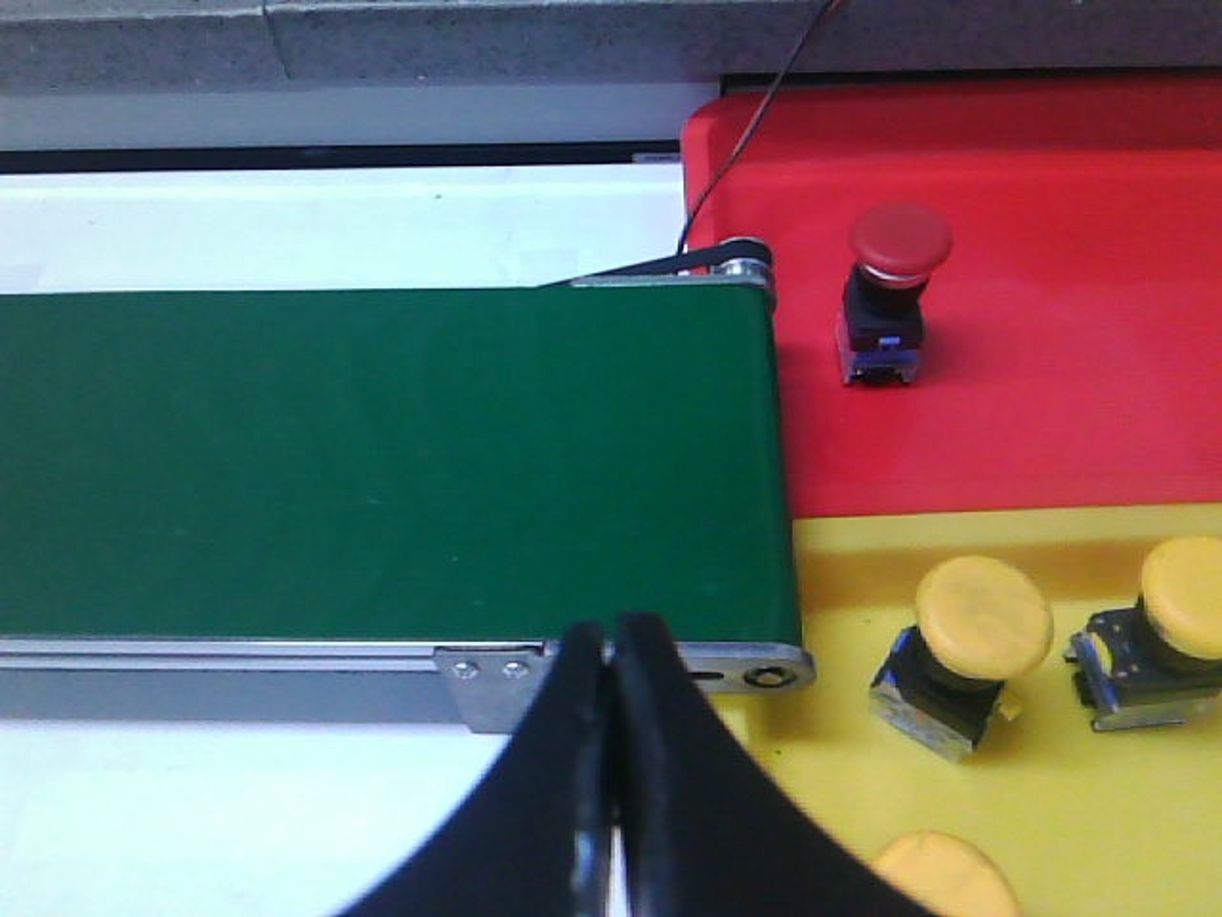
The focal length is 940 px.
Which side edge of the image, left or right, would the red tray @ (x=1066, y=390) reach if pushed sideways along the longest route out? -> left
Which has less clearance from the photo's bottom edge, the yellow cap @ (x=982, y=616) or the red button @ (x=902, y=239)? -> the yellow cap
